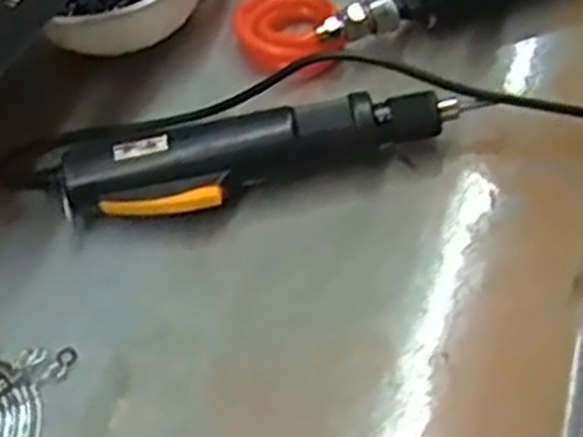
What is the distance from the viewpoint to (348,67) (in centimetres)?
58.0

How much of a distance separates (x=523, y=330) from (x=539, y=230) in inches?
2.39

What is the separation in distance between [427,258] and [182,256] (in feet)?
0.44

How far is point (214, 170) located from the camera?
0.52m

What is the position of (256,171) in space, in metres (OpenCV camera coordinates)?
(-0.019, -0.026, 0.528)

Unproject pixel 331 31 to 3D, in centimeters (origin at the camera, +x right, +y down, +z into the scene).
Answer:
(2.5, -11.7, 58.5)

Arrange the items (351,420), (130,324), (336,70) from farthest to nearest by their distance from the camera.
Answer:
(336,70)
(130,324)
(351,420)

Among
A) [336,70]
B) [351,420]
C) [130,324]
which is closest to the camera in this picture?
[351,420]

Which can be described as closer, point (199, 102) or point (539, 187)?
point (539, 187)

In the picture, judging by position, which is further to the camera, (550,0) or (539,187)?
(550,0)

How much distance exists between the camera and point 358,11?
1.942ft

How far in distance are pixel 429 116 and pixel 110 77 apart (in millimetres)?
223

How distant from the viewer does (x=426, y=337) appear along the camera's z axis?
1.555 ft

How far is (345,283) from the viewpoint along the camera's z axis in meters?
0.50

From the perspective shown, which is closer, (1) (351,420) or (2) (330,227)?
(1) (351,420)

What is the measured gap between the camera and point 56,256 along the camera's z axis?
0.54 meters

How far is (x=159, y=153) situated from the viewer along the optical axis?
52.0cm

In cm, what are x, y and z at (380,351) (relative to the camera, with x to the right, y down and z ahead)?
(4.5, 6.8, 47.8)

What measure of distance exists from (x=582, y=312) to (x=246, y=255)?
7.19 inches

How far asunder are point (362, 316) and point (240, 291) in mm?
69

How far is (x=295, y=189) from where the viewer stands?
21.42 inches

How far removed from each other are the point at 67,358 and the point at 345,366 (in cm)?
14.4

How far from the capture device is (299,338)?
489 millimetres
